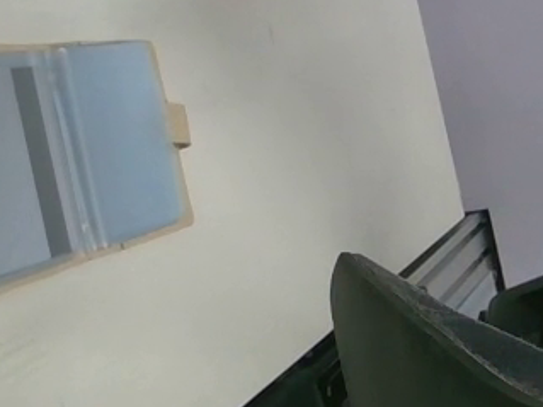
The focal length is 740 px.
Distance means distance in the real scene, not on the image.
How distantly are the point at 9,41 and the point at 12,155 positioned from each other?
2.10 inches

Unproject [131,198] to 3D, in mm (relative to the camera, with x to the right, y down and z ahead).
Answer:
(-70, -3, 363)

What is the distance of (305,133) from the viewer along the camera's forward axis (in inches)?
20.94

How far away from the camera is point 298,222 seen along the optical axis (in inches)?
20.14

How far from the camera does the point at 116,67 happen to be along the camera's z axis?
1.203 feet

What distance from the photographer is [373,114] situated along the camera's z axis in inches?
24.98

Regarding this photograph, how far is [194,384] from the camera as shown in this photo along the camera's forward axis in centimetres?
39.8

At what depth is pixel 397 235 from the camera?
64.8 cm

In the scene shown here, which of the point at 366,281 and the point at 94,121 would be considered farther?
the point at 94,121

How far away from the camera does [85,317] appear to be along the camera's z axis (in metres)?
0.336

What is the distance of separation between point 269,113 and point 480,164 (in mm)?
391

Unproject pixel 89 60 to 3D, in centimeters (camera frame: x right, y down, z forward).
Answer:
(-8.9, -7.0, 35.0)

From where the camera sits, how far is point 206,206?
1.394 ft

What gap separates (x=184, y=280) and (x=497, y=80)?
499 mm

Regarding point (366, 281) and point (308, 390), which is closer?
point (366, 281)

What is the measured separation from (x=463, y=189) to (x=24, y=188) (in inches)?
24.05

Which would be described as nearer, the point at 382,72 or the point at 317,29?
the point at 317,29

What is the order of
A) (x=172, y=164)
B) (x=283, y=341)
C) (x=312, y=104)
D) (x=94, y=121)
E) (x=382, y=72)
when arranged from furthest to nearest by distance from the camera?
(x=382, y=72), (x=312, y=104), (x=283, y=341), (x=172, y=164), (x=94, y=121)

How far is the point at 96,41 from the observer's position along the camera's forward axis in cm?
36.2

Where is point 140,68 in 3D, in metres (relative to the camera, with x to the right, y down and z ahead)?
(-0.070, -0.071, 0.382)

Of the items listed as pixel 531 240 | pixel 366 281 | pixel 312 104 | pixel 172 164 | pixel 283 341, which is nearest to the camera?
pixel 366 281

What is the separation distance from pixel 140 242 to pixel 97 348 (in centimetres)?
6.0

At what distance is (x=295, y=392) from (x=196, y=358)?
103mm
